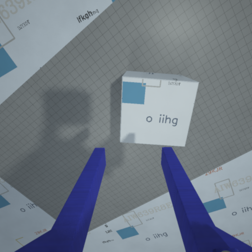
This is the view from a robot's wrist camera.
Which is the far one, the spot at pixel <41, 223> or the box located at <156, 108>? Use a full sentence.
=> Comparing how far the spot at pixel <41, 223> and the box located at <156, 108> are from the camera, the farther is the spot at pixel <41, 223>.
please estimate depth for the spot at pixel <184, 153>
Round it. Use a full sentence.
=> The spot at pixel <184, 153> has a depth from the camera of 25 cm.
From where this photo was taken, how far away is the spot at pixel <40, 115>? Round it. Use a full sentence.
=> Along the camera's viewing axis, the spot at pixel <40, 115> is 24 cm out.
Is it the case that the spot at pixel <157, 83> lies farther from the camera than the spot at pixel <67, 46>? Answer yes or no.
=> No.
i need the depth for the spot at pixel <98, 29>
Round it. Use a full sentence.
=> The spot at pixel <98, 29> has a depth from the camera of 19 cm.
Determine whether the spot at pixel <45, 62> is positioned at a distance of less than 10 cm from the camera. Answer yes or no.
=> No.
